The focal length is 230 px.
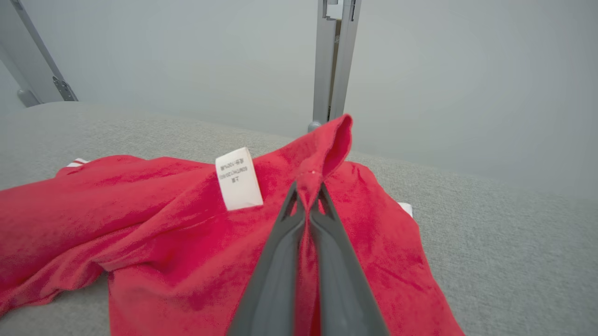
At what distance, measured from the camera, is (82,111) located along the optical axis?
382mm

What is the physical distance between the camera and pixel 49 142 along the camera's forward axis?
297 millimetres

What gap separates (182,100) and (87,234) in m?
0.62

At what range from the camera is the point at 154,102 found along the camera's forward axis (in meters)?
0.72

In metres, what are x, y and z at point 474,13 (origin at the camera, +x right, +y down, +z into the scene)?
(0.295, -0.257, 0.369)

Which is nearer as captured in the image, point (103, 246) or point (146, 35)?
point (103, 246)

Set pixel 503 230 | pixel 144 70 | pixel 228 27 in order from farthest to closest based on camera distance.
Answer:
1. pixel 144 70
2. pixel 228 27
3. pixel 503 230

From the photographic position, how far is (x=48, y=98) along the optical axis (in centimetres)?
84.2

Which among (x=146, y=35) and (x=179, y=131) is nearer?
(x=179, y=131)

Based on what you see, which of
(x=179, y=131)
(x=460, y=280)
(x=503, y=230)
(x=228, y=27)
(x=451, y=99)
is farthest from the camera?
(x=228, y=27)

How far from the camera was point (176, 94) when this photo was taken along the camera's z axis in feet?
2.21

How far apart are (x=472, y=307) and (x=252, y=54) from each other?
56.9 cm

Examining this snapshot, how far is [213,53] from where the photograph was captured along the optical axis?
21.97 inches

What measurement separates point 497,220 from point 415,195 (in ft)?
0.26

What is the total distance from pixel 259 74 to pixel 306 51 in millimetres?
132

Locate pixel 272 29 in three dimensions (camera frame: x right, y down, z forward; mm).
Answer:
(-56, -292, 484)

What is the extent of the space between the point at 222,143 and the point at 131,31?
550 millimetres

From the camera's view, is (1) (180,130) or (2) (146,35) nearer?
(1) (180,130)

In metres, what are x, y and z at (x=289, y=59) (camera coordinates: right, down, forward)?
(-0.021, -0.239, 0.513)

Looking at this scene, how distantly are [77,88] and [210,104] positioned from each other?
56.9 centimetres

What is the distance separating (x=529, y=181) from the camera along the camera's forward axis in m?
0.51

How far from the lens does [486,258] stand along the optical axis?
18.7cm

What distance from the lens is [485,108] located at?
0.45m
